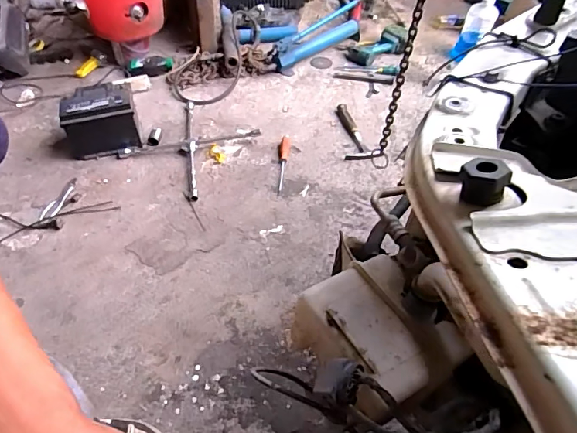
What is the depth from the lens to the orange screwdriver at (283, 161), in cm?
155.2
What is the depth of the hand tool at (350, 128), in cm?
167.1
